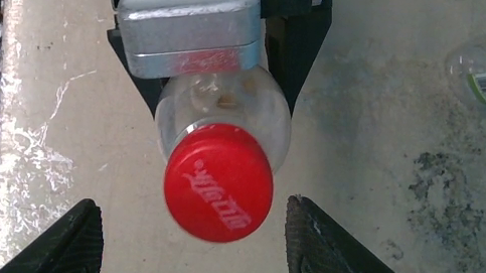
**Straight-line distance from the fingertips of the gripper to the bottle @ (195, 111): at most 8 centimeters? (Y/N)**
Y

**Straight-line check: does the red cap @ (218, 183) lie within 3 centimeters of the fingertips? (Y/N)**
Y

